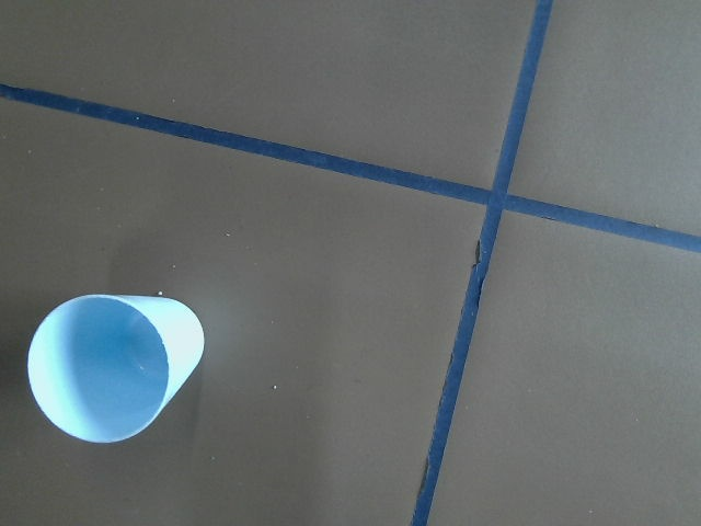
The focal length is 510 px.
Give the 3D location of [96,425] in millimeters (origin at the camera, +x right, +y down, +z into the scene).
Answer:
(-137, 88, 272)

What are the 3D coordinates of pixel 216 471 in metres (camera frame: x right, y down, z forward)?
(-0.093, 0.144, 0.346)

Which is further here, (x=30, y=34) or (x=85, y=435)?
(x=30, y=34)

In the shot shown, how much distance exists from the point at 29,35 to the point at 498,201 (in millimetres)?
333

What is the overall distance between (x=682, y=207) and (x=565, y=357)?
12.4 centimetres

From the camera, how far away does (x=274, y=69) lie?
1.094 feet

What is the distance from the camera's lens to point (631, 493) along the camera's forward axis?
338 mm

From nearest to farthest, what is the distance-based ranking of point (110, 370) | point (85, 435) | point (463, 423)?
point (85, 435), point (110, 370), point (463, 423)

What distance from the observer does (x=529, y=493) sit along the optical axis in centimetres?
34.0

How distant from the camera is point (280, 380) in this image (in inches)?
13.48

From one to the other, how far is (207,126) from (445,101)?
0.158m

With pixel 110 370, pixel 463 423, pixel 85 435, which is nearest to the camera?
pixel 85 435

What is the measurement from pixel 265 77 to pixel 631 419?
332 mm

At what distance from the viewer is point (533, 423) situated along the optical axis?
0.338 metres

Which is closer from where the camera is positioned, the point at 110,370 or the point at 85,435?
the point at 85,435

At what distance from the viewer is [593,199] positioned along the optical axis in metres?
0.331

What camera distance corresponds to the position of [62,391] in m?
0.278

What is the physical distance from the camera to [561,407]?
33.7 centimetres

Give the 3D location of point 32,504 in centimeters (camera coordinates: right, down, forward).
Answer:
(-22.3, 17.0, 35.1)

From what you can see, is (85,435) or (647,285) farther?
(647,285)

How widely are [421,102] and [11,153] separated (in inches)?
10.93

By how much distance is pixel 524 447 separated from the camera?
33.9cm

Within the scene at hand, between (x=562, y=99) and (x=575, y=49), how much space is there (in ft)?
0.106
